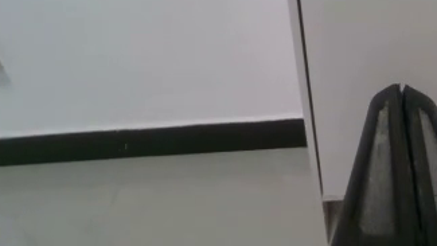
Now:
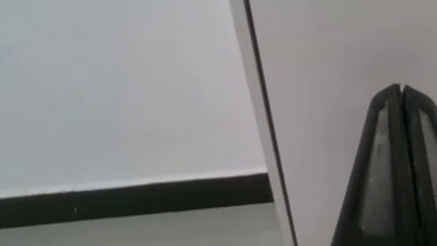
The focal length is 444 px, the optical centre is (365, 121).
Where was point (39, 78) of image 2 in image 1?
[107, 26]
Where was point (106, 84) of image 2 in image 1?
[161, 33]
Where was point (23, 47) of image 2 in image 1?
out of view
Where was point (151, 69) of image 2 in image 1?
[199, 20]
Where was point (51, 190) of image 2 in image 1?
[107, 128]
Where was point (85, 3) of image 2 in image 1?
out of view
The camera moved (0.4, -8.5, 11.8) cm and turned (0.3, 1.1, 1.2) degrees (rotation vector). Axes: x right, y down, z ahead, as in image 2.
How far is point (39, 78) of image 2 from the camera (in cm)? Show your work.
Match in image 1: (107, 26)
Lens distortion: small
Corrected for the turn = (107, 26) rotated by (-0.3, -1.1, -1.2) degrees = (94, 33)
Parallax in x = 94 − 39 = 55 px
Pixels from centre = 94 − 365 = -271 px
Depth = (focal length × move right − pixels from centre × move ahead) ÷ parallax = (444 × 0.4 − (-271) × 11.8) ÷ 55 = (177.6 − (-3197.8)) ÷ 55 = 3375.4 ÷ 55 = 61.4 cm
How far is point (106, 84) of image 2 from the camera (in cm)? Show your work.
Match in image 1: (161, 33)
Lens distortion: small
Corrected for the turn = (161, 33) rotated by (-0.3, -1.1, -1.2) degrees = (149, 39)
Parallax in y = 39 − 84 = -45 px
Pixels from centre = 39 − 121 = -82 px
Depth = (focal length × move down − pixels from centre × move ahead) ÷ parallax = (444 × (-8.5) − (-82) × 11.8) ÷ (-45) = (-3774 − (-967.6)) ÷ (-45) = -2806.4 ÷ (-45) = 62.4 cm
